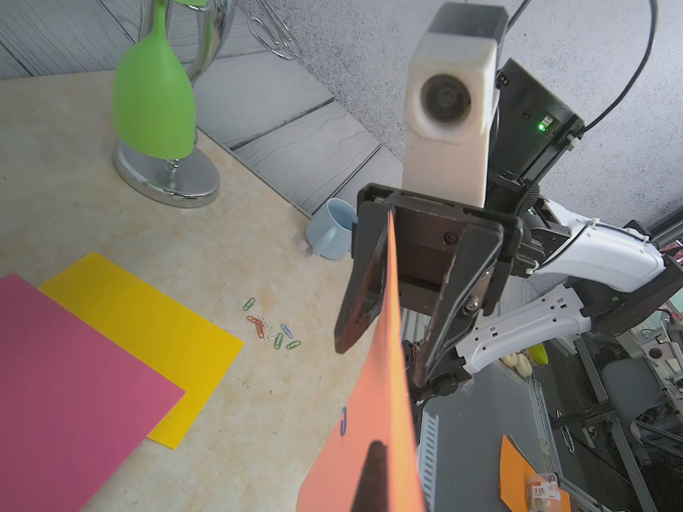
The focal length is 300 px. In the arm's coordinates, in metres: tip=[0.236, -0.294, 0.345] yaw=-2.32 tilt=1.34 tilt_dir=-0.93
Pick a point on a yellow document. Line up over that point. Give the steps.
Yellow document: at (184, 347)
Where the gripper would land: below the image
Gap right in the image: about -0.072 m
Gap up in the image: about 0.189 m
Image right, in the arm's axes = (cos(yaw), sin(yaw)) = (cos(-2.32), sin(-2.32)) = (-0.681, -0.732)
Image up, in the arm's axes = (-sin(yaw), cos(yaw)) = (0.732, -0.681)
Move = gap right * image right + gap up * image up = -0.072 * (-0.681, -0.732) + 0.189 * (0.732, -0.681) = (0.187, -0.076) m
Goal = tip + move = (0.236, -0.294) + (0.187, -0.076) = (0.423, -0.370) m
Distance to move = sqrt(0.187^2 + (-0.076)^2) = 0.202 m
Lined up before moving (within 0.02 m)? 0.202 >= 0.02, so no
